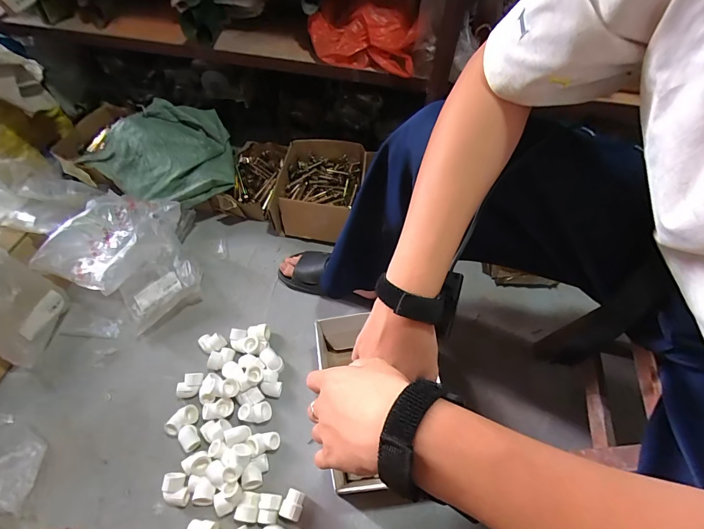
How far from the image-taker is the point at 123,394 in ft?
2.275

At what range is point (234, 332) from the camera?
749 mm

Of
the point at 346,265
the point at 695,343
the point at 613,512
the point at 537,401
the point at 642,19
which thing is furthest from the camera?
the point at 537,401

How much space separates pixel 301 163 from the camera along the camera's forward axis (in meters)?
0.955

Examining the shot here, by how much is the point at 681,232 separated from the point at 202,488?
71.6 centimetres

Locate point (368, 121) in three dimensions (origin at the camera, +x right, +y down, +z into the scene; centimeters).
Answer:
(4.5, -40.0, 99.1)

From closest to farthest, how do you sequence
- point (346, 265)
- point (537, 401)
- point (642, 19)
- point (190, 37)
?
point (642, 19) < point (346, 265) < point (537, 401) < point (190, 37)

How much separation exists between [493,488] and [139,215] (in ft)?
2.716

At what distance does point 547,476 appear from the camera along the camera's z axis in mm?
181

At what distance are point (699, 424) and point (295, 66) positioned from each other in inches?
33.69

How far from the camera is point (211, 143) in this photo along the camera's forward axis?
91.2cm

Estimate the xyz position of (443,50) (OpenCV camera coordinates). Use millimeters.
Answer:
(185, -433, 719)

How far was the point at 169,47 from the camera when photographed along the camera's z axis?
2.685ft

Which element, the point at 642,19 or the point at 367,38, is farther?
the point at 367,38

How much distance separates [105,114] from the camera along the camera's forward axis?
0.954 meters

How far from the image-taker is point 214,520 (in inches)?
22.69

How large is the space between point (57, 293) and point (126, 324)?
0.489ft

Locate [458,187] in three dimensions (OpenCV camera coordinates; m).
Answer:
(0.097, -0.070, 0.324)

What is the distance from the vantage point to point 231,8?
0.816m

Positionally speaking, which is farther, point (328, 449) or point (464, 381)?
point (464, 381)

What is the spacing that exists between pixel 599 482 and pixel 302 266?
2.310ft

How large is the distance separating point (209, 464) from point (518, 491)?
583mm

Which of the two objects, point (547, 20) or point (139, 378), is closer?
point (547, 20)
